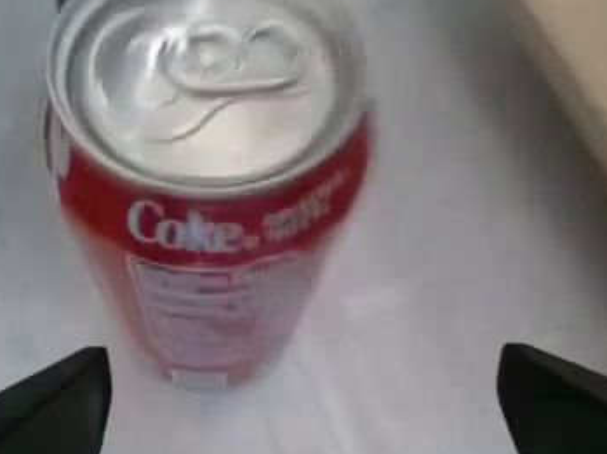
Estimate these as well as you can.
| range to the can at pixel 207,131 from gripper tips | 5.0cm |
